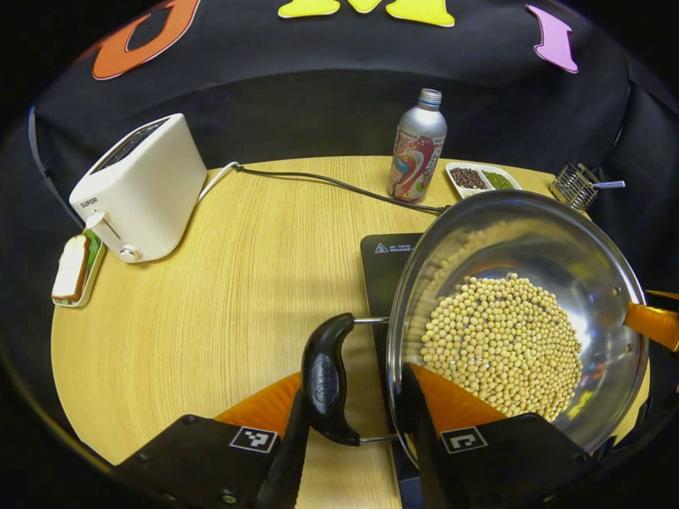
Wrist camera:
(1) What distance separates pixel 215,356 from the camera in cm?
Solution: 19.0 cm
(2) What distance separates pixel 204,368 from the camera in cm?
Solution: 18.2 cm
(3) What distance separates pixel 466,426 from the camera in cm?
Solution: 6.4 cm
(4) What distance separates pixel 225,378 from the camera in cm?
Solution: 17.8 cm
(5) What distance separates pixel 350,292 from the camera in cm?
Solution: 23.0 cm
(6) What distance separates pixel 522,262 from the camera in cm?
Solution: 19.3 cm
